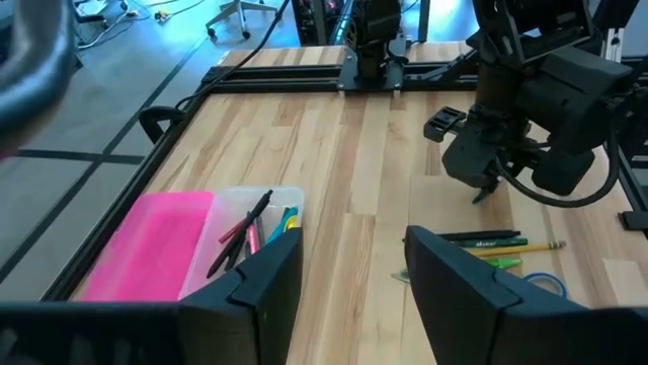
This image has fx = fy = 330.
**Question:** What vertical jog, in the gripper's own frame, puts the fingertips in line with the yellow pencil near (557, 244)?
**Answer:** The gripper should go 14.7 cm down.

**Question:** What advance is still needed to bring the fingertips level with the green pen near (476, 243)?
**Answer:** Still 26.5 cm.

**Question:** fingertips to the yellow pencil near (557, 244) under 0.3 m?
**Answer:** nope

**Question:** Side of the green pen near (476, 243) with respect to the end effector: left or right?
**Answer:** The green pen near (476, 243)? right.

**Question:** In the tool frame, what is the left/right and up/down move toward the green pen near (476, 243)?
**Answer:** Go 17.7 cm right and 15.3 cm down.

